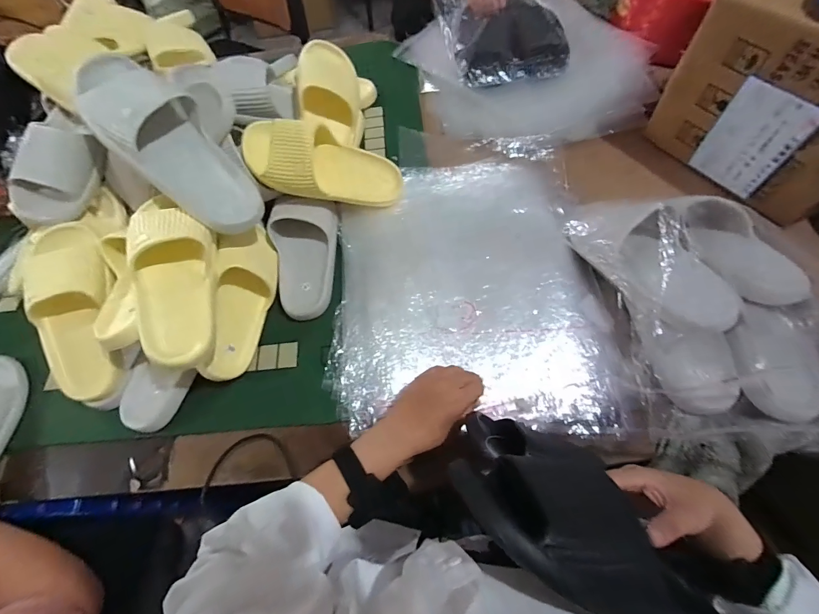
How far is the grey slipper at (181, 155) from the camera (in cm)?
51.6
